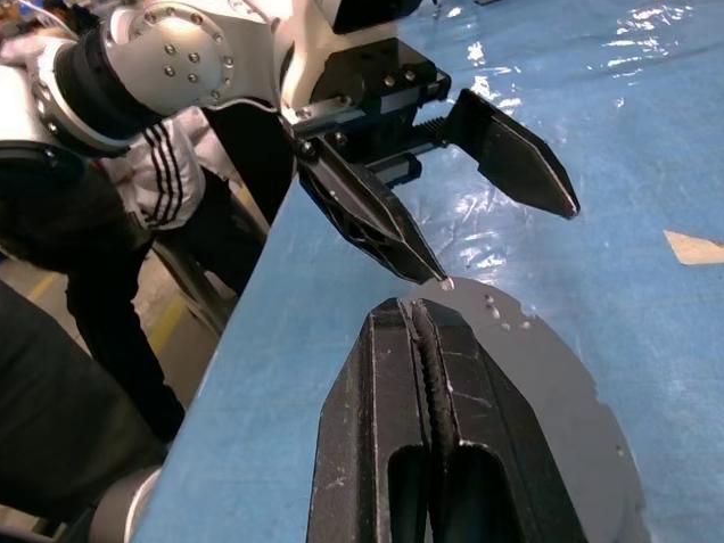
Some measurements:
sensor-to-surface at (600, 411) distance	113 millimetres
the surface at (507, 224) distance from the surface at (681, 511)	173 millimetres
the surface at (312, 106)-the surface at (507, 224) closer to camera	the surface at (312, 106)
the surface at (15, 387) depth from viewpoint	449 millimetres
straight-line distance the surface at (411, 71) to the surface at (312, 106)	42 millimetres
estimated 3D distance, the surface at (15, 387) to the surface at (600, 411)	540 millimetres
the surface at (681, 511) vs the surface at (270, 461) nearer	the surface at (681, 511)
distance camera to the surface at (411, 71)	176 millimetres
